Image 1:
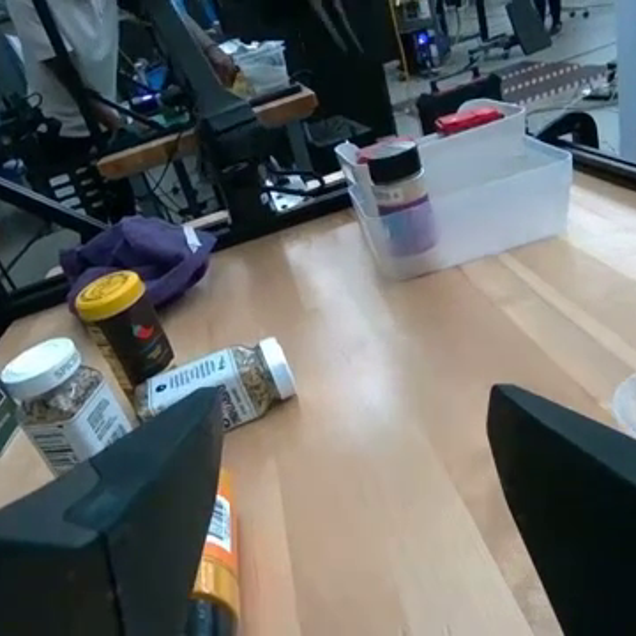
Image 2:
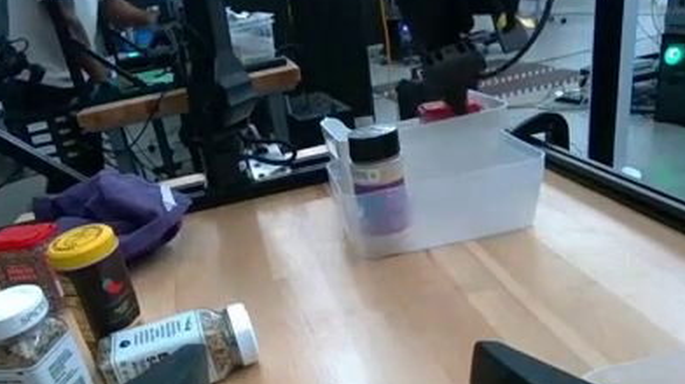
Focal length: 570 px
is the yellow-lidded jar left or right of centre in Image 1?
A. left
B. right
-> A.
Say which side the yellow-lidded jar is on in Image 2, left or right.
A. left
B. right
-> A.
